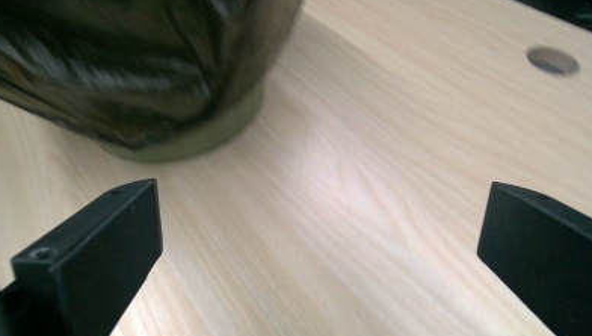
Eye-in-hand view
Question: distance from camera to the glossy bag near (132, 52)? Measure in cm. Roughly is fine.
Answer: About 16 cm

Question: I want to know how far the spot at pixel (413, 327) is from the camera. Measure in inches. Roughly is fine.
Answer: About 8 in

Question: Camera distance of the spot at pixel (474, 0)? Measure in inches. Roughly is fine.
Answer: About 16 in

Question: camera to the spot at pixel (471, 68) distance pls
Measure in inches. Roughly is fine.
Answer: About 13 in

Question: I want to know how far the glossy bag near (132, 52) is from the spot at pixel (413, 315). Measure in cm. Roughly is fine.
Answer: About 21 cm

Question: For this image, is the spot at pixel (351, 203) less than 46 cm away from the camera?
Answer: Yep

